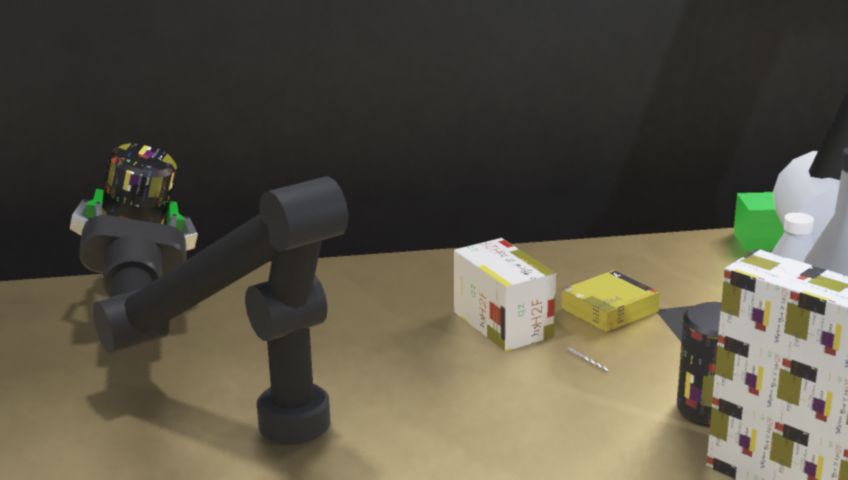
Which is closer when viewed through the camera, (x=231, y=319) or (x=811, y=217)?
(x=811, y=217)

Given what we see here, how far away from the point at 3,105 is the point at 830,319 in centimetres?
117.1

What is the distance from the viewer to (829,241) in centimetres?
114.8

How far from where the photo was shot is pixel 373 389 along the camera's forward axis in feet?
4.385

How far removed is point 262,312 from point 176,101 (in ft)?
2.103

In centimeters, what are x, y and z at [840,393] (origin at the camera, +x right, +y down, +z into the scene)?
(36.1, 13.3, 106.2)

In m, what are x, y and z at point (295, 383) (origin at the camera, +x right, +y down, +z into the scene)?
(-0.129, 0.144, 1.227)

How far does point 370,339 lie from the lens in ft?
4.726

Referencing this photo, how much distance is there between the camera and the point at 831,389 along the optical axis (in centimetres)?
106.7

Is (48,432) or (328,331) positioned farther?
(328,331)

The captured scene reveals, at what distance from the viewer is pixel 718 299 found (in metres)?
1.519

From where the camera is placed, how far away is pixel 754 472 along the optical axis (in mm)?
1154

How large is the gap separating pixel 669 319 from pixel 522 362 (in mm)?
208

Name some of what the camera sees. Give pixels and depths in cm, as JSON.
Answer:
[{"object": "jar", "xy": [138, 183], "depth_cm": 146.5}, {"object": "cube", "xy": [757, 221], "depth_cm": 163.2}]

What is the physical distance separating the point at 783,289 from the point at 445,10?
816 millimetres

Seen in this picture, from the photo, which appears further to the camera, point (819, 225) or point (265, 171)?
point (265, 171)

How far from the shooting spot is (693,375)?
1243mm

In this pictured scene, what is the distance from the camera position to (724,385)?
1.146m
